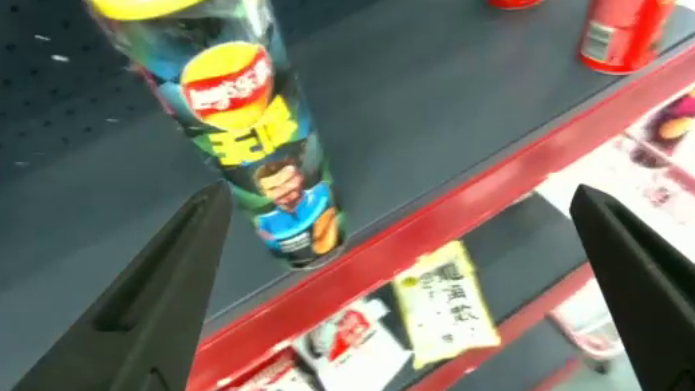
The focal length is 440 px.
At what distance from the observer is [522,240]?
2.504ft

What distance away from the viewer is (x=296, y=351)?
681 mm

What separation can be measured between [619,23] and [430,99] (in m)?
0.168

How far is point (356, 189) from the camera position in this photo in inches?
14.30

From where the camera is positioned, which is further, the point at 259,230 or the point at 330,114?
the point at 330,114

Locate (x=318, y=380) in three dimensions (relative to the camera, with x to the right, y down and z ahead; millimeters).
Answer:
(-45, 290, 668)

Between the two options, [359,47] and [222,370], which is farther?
[359,47]

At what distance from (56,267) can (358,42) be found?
376 millimetres

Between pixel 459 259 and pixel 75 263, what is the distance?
1.829 feet

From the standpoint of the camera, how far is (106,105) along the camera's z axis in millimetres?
485

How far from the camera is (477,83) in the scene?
0.413 meters

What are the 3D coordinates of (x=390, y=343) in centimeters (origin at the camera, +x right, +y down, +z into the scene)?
(6.8, 23.4, 67.5)

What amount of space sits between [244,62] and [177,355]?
0.467 ft

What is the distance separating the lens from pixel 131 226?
0.401 m

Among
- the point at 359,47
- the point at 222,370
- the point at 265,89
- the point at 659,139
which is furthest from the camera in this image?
the point at 659,139

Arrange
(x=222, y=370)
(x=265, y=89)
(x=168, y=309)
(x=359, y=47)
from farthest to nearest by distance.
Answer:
(x=359, y=47), (x=222, y=370), (x=265, y=89), (x=168, y=309)

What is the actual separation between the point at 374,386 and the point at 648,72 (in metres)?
0.536

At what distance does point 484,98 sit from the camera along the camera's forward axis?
39.8 centimetres

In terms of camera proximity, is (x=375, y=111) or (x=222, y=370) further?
(x=375, y=111)

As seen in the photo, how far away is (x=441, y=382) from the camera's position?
2.192 ft

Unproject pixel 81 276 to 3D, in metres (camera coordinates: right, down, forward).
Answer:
(-0.224, 0.069, 0.377)

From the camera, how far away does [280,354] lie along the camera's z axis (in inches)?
26.45

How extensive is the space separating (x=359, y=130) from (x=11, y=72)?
331 millimetres
